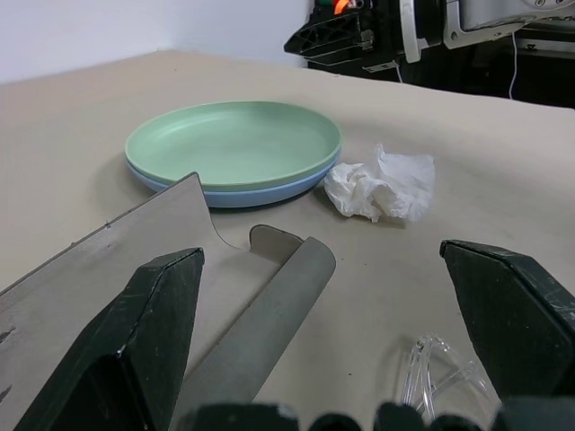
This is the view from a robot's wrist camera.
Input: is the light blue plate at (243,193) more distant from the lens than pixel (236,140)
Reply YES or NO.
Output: NO.
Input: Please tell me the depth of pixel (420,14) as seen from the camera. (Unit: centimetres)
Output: The depth is 25.1 cm.
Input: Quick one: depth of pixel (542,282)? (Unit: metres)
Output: Maybe 0.069 m.
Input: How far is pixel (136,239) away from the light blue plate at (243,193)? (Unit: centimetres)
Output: Somewhere around 11.0 cm.
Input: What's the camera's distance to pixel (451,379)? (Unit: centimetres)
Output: Its depth is about 15.8 cm.
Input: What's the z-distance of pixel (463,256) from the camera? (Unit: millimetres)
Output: Maybe 92 mm.
